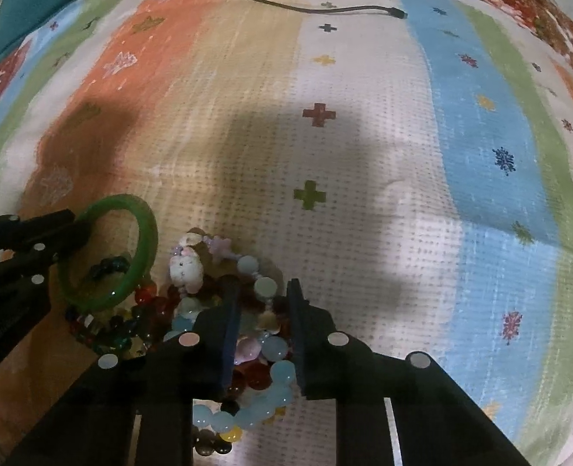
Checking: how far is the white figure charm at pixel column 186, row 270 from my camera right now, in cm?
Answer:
11.9 centimeters
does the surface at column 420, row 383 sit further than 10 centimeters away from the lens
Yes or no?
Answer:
no
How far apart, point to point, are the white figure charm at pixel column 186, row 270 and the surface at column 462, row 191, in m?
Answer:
0.161 meters
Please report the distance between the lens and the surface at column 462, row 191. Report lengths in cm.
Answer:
13.7 centimeters
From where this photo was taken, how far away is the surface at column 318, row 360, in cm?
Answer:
7.2 centimeters
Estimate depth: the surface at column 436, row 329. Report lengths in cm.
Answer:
11.7 centimeters
